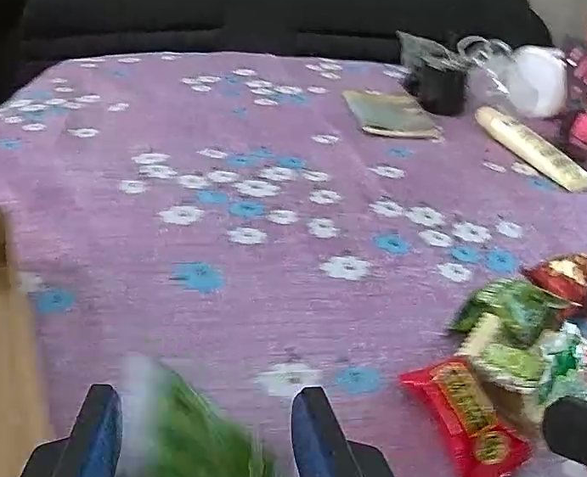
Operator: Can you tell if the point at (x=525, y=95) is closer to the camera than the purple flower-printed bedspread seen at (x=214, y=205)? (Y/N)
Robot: N
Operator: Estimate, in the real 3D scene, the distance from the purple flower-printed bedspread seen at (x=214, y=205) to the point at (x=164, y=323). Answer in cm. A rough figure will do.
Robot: approximately 12 cm
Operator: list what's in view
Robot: flowered cloth, shiny wrapped packets, dark cup, small flat square item, pale tube, white item, blurry green item, gripper fingers
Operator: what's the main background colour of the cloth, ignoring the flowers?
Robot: Purple
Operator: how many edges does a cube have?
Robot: 12 edges
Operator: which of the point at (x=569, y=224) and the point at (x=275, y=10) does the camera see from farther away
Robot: the point at (x=275, y=10)
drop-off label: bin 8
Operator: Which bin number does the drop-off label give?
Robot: The label says bin 8.
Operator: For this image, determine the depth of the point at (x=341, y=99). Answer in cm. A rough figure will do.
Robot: approximately 57 cm
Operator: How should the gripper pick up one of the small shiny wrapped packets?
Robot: Pinch it gently by its middle so the wrapper doesn't tear and the contents aren't crushed.
